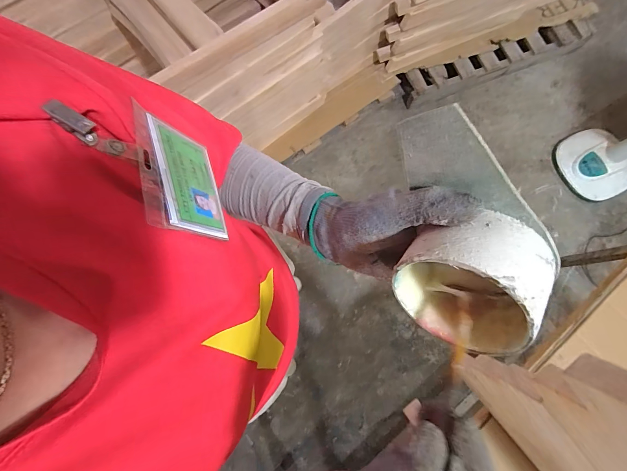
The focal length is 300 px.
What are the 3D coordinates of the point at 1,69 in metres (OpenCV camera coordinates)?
(-0.153, -0.081, 0.147)

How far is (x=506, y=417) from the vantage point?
0.458 meters

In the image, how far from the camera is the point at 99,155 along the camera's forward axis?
18.1cm

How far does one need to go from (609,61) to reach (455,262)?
2378 mm

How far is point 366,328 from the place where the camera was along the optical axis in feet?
4.494

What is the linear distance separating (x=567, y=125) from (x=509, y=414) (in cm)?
173.7

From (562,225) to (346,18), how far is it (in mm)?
1359

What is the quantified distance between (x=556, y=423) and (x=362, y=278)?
1.037m

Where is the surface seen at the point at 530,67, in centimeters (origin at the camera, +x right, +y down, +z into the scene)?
(120.2, -93.0, 165.7)

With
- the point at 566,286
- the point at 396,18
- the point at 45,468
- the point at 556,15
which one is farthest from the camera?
the point at 556,15

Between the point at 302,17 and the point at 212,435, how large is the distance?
975 millimetres

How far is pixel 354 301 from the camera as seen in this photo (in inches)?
53.62

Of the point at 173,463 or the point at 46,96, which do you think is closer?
the point at 46,96

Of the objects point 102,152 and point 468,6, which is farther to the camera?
point 468,6

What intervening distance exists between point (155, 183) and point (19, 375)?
0.128 metres

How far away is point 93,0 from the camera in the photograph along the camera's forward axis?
0.894 m

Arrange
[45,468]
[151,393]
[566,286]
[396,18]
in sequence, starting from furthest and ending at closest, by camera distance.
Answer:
[566,286] > [396,18] > [151,393] > [45,468]

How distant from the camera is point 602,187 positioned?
144.5 cm

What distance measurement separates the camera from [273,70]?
943 millimetres

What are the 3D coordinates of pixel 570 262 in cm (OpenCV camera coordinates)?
(75.3, 8.0, 87.5)

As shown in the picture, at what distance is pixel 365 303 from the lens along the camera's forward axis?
1.369 meters

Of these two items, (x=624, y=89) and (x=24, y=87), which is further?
(x=624, y=89)

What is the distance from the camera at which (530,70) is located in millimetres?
1647
